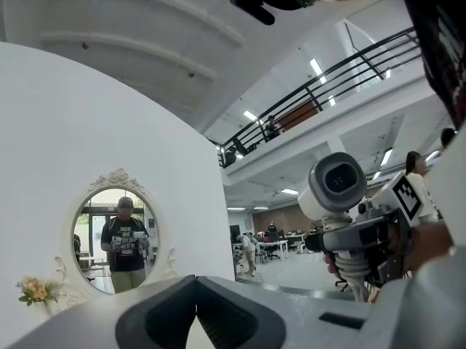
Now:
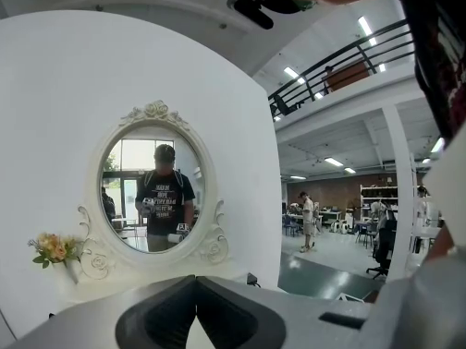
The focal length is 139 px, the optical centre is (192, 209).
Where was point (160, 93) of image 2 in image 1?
[122, 161]
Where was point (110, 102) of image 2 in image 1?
[81, 168]
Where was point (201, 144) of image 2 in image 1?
[154, 203]
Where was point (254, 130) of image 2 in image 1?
[203, 185]
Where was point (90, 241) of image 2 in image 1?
[65, 285]
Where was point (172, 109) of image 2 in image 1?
[131, 177]
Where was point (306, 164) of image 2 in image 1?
[267, 196]
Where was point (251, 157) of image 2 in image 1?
[199, 208]
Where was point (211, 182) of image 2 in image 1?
[164, 234]
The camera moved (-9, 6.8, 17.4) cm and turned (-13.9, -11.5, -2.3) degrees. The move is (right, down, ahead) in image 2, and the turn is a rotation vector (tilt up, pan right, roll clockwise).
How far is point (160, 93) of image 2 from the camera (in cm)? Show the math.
Match in image 1: (122, 161)
Lens distortion: too large to triangulate
Depth ≈ 52.8 cm
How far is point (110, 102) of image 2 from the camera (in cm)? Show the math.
Match in image 1: (81, 168)
Lens distortion: too large to triangulate
Depth ≈ 45.6 cm
